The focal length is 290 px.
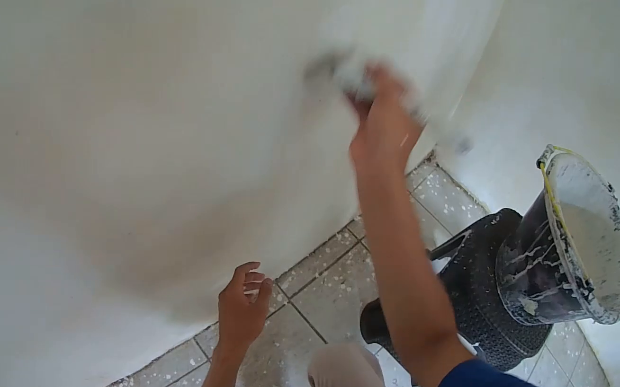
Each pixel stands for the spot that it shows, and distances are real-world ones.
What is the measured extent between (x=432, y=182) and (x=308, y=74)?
3.244 feet

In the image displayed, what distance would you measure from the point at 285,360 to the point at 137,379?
461mm

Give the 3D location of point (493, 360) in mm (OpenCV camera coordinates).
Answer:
(391, 336, 436)

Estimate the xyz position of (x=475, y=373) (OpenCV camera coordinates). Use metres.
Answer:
(0.161, 0.164, 0.201)

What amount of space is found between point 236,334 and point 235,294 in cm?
6.3

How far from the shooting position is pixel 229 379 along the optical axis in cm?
32.5

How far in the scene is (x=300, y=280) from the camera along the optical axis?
2.895 feet

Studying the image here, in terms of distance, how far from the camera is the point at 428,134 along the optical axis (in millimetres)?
1164

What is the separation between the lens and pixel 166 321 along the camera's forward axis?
54.8 cm

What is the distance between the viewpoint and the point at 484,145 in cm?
92.3

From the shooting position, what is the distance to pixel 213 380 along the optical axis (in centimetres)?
31.7

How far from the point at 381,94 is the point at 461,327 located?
467 mm

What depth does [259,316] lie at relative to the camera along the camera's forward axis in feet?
1.261

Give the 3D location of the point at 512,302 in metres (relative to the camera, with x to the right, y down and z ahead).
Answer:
(0.363, 0.186, 0.395)

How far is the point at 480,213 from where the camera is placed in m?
1.113

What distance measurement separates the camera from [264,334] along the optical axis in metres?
0.777
